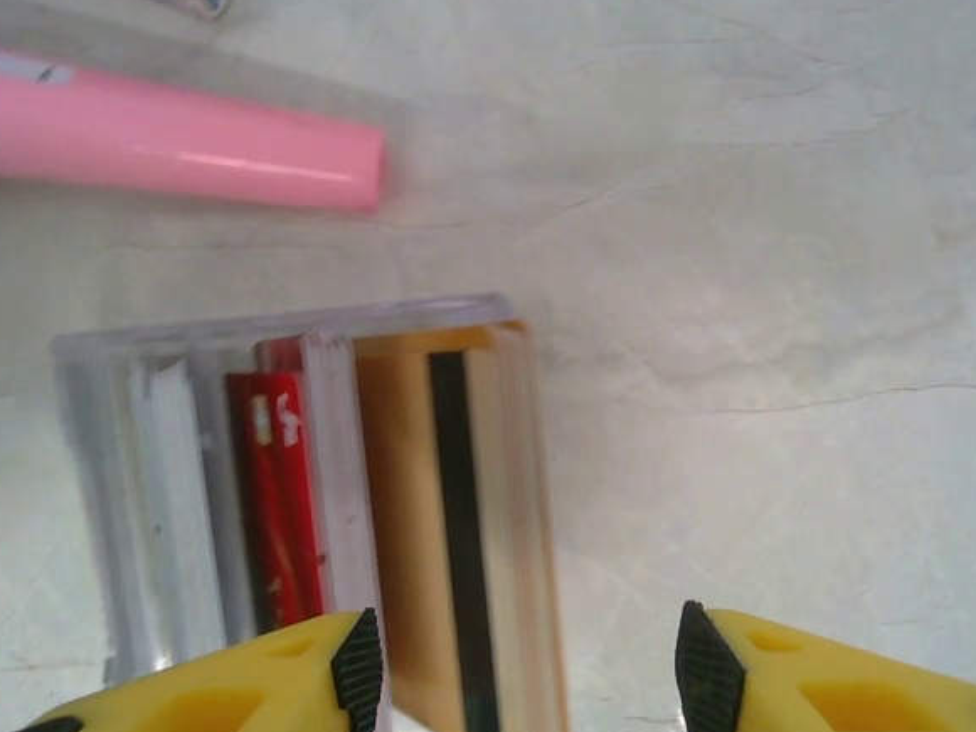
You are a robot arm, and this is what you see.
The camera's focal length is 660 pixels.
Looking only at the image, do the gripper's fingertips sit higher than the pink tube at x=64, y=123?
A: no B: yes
A
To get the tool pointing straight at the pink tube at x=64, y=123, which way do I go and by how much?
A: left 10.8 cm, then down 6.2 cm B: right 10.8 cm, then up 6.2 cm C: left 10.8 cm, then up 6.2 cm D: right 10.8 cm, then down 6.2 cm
C
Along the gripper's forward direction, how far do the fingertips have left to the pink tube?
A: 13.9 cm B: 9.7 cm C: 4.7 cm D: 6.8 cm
B
